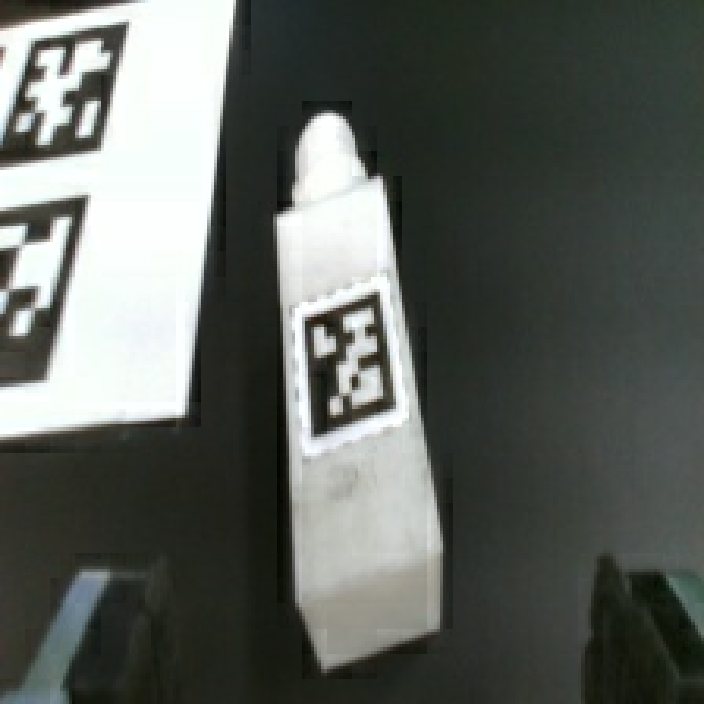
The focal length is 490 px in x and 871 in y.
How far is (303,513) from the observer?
106 millimetres

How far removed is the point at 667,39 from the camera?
18.6 centimetres

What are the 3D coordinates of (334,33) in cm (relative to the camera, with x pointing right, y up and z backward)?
(-0.9, 7.5, -21.1)

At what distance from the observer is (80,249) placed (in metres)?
0.185

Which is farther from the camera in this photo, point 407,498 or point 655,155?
point 655,155

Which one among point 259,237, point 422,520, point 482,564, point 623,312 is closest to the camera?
point 422,520

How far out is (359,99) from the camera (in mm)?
195

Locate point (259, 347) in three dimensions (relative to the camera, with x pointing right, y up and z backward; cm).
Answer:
(-3.2, 0.0, -16.1)

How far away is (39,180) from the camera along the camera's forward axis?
20.1 centimetres

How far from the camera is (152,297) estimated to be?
17.3cm

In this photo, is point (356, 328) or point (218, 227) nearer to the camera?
point (356, 328)

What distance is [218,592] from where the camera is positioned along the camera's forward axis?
135 millimetres

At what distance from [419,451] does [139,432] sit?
0.309 ft

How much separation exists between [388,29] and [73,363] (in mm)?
139

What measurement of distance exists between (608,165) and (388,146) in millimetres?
76

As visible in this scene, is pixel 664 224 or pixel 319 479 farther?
pixel 664 224

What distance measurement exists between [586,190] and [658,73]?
4.4 centimetres

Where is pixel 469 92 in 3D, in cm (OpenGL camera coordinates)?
(4.3, 5.4, -18.9)

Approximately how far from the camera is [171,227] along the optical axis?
184 millimetres

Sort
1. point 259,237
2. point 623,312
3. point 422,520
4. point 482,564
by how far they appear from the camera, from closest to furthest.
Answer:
point 422,520
point 482,564
point 623,312
point 259,237

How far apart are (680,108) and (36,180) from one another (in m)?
0.245

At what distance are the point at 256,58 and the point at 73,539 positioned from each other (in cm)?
12.7

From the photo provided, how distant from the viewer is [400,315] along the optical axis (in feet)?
0.396
